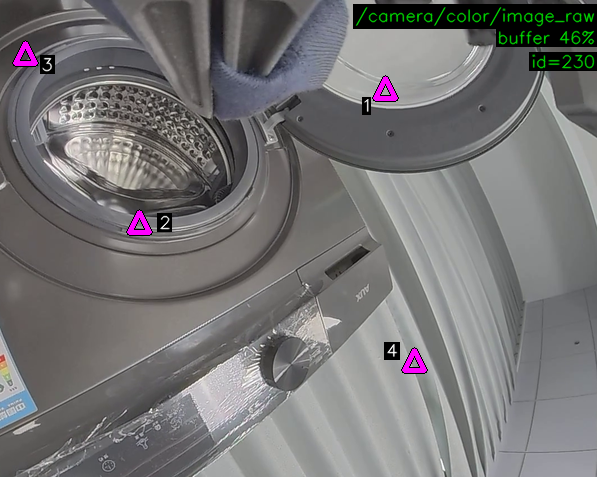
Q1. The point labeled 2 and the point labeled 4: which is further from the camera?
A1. point labeled 4

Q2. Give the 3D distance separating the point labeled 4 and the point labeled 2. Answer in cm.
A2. 146.1

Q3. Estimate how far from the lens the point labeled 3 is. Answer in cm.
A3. 22.6

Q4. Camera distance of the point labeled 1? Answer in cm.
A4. 38.0

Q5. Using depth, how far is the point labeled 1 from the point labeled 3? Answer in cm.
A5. 47.0

